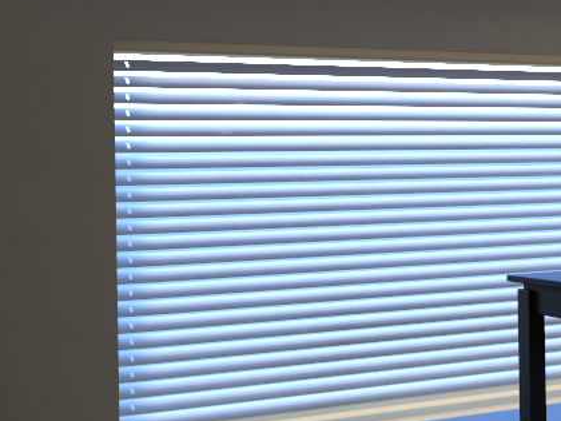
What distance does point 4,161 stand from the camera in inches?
153

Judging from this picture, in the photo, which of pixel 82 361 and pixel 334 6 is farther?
pixel 334 6

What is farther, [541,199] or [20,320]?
[541,199]

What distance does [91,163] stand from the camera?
157 inches

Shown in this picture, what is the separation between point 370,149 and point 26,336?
1609 millimetres

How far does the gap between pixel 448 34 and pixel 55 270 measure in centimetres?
174

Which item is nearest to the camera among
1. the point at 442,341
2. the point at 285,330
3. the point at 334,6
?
the point at 334,6

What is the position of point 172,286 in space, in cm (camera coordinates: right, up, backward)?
(-40, -28, -451)

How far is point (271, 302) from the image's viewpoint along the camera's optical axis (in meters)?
4.65

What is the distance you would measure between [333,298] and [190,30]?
128cm

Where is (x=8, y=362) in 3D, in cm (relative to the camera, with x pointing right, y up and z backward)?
(-87, -49, -391)

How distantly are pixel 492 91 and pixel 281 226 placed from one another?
3.74 ft

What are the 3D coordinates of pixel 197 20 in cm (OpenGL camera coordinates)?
(-29, 66, -413)

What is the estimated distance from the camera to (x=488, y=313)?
16.6 feet

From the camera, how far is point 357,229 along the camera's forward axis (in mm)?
4825

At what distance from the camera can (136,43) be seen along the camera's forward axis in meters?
4.15

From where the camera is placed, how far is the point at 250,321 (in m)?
4.61

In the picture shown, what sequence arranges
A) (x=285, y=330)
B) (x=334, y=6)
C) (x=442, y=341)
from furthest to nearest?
(x=442, y=341) → (x=285, y=330) → (x=334, y=6)

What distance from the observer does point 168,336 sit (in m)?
4.51

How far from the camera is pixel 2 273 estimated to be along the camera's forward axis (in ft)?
12.8

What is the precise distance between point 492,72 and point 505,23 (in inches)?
17.1

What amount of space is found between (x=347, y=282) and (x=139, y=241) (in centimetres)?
88

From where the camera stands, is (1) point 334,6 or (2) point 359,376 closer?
(1) point 334,6
